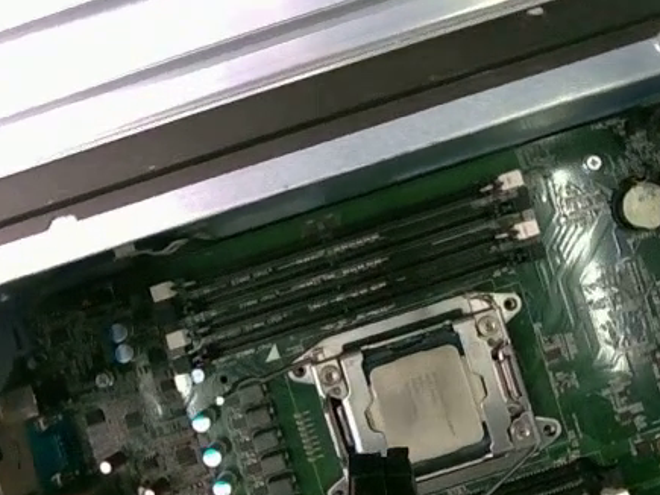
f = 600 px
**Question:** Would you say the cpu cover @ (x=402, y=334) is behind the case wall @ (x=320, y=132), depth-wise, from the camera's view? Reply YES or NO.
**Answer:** YES

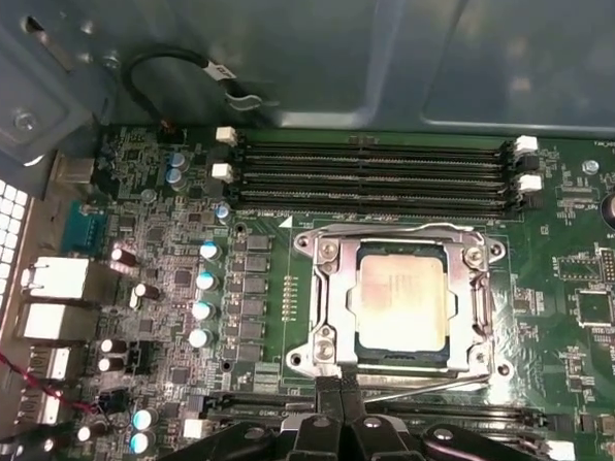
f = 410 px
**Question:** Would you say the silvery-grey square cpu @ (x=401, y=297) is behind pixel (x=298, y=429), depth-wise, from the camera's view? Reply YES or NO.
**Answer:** YES

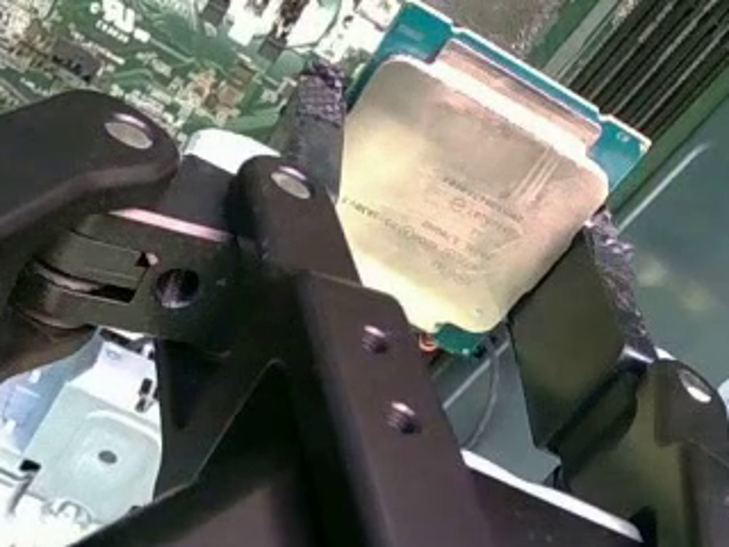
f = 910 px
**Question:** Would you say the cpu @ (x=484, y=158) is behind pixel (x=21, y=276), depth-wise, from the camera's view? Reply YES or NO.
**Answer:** YES

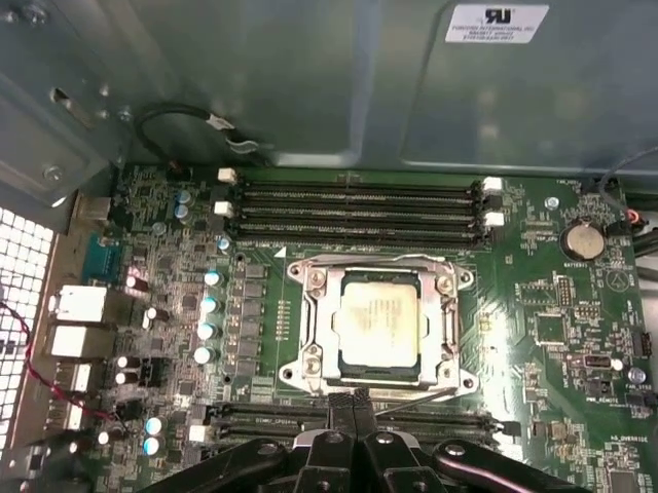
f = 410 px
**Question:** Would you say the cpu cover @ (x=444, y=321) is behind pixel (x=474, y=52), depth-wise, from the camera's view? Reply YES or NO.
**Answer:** YES

